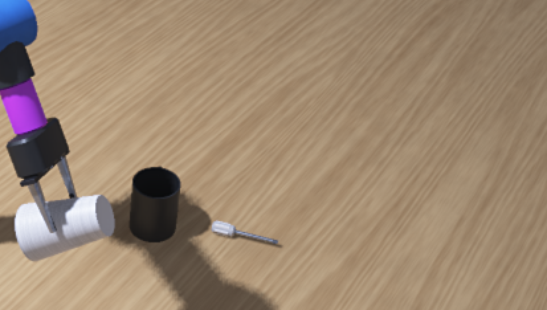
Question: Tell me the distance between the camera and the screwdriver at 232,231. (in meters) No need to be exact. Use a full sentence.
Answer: The distance between the lens and the screwdriver at 232,231 is 1.6 m.

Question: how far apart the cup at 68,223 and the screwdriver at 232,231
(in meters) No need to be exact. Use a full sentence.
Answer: The straight-line distance between the cup at 68,223 and the screwdriver at 232,231 is 0.5 m.

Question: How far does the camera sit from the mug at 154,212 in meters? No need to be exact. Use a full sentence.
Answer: Measured from the camera, the mug at 154,212 is 1.6 m away.

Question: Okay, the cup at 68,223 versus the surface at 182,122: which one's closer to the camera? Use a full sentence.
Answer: Checking the cup at 68,223 against the surface at 182,122, the one with less depth is the cup at 68,223.

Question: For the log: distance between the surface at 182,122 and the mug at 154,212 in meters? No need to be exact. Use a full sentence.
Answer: The straight-line distance between the surface at 182,122 and the mug at 154,212 is 0.4 m.

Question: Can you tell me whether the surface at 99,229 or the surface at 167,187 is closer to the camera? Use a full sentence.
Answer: From the camera's viewpoint, the closer of the surface at 99,229 and the surface at 167,187 is the surface at 99,229.

